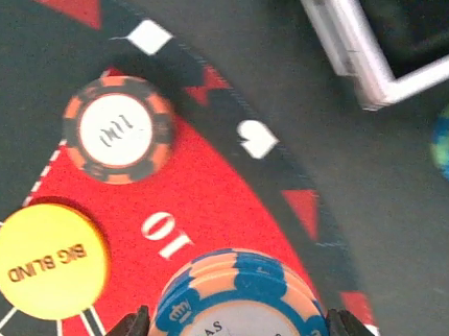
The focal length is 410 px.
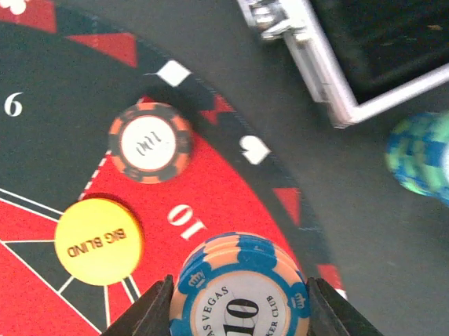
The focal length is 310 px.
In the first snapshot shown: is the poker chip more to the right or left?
left
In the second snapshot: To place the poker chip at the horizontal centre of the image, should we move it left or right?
right
